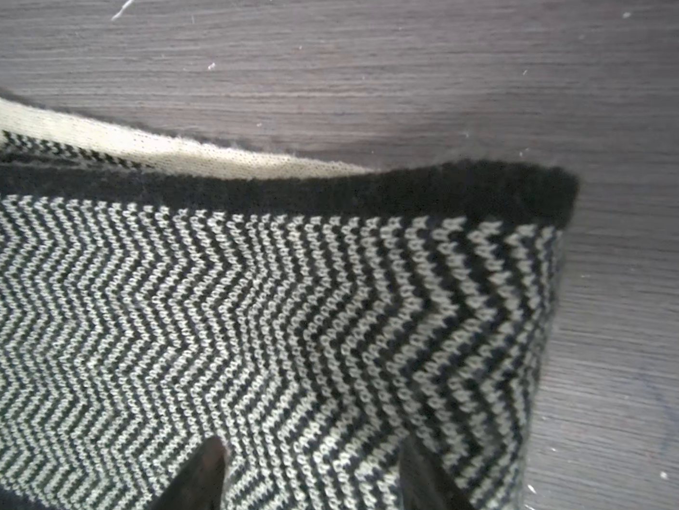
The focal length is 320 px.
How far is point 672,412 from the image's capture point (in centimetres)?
14.0

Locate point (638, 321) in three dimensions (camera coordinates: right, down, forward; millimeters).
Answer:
(124, 26, 140)

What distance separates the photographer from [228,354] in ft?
0.486

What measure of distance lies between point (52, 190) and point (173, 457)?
5.69 inches

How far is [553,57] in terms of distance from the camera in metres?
0.140

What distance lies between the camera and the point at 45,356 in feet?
0.569

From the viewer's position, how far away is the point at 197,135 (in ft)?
0.560

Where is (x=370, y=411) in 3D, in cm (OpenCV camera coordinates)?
(1.2, 6.1, 13.3)

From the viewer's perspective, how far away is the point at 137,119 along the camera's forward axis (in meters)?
0.177

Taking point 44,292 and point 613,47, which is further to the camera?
point 44,292

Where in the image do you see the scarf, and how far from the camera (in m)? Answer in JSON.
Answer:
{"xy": [223, 302], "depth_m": 0.148}

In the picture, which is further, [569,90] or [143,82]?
[143,82]

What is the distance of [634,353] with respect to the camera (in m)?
0.141

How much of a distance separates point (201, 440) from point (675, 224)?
223 mm

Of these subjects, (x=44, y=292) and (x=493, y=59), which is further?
(x=44, y=292)

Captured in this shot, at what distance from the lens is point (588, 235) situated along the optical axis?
142mm

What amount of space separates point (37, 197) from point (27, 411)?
0.120m
